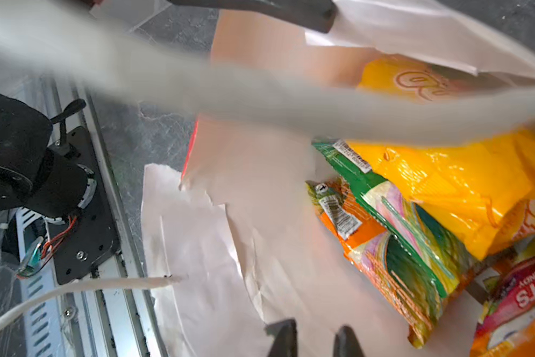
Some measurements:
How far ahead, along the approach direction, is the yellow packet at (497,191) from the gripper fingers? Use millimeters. 90 millimeters.
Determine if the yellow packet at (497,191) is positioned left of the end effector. No.
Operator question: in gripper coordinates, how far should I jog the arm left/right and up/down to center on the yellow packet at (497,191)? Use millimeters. Right: 95 millimeters / down: 20 millimeters.
